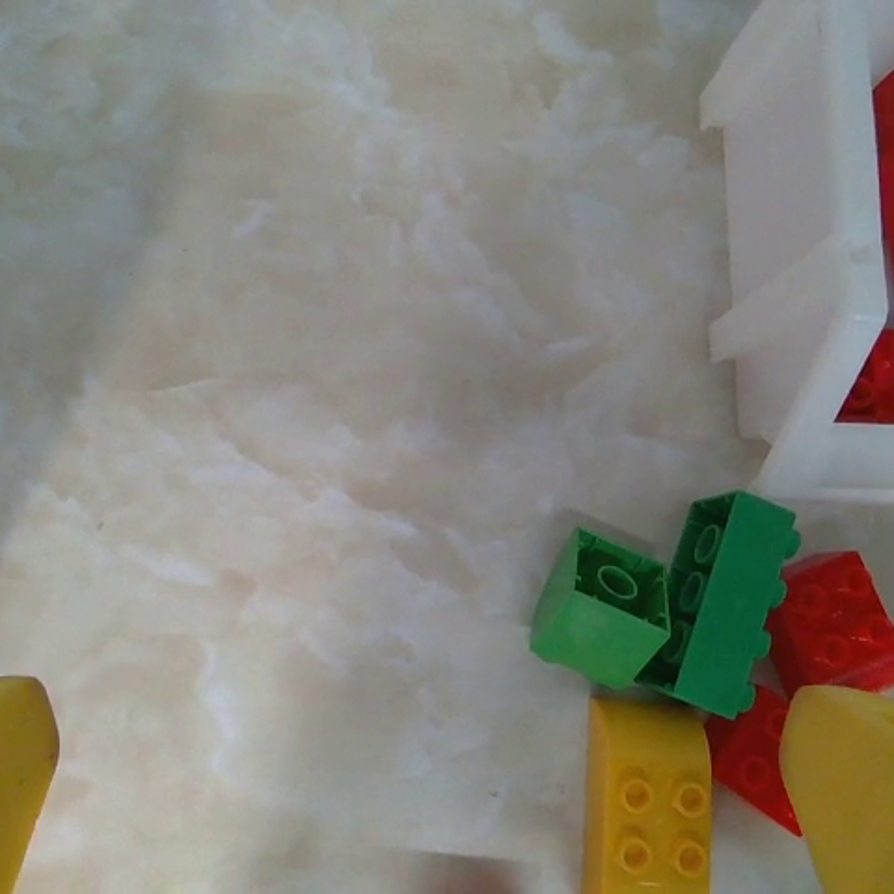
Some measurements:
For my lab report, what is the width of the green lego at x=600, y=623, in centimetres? around 3.7 centimeters
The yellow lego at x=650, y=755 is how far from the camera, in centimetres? around 21.3 centimeters
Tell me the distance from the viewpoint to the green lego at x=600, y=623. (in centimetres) around 21.0 centimeters
